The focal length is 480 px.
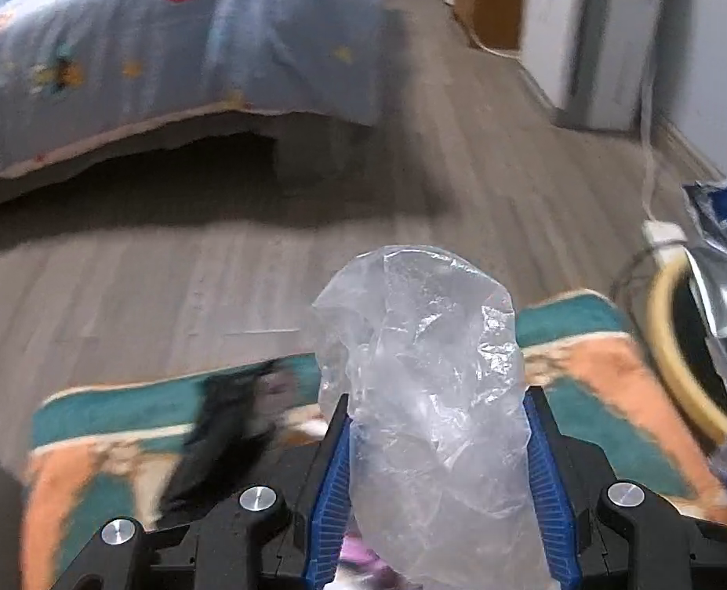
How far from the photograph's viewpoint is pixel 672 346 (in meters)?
0.310

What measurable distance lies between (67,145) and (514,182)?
944 mm

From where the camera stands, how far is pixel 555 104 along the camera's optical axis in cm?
108.1

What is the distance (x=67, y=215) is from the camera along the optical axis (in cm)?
97.9

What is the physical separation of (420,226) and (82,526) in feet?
2.335

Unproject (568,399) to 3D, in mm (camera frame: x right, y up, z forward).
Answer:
(144, -76, 318)

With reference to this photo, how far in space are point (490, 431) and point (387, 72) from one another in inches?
58.09

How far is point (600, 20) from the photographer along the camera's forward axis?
88.3 centimetres

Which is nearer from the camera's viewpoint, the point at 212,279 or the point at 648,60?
the point at 212,279

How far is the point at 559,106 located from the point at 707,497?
1.051 m

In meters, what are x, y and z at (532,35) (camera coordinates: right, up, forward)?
(0.454, 0.740, 1.165)

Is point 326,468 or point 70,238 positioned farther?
point 70,238

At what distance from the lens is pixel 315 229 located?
86.5 centimetres

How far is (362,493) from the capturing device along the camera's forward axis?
0.117 meters

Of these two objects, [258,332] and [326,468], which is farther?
[258,332]

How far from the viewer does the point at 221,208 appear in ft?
3.067

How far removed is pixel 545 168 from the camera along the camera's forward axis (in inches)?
38.06
